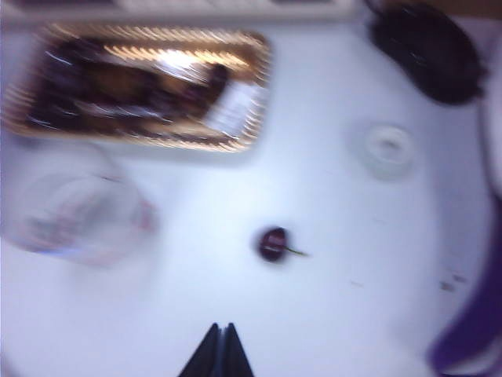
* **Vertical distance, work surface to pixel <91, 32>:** 2cm
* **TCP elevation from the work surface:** 19cm
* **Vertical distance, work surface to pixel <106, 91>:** 2cm
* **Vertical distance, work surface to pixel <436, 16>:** 4cm
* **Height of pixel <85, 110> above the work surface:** 2cm
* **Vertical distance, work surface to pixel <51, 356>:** 0cm
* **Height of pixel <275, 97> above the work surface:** 0cm
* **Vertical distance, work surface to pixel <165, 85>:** 2cm
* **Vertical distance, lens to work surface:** 30cm
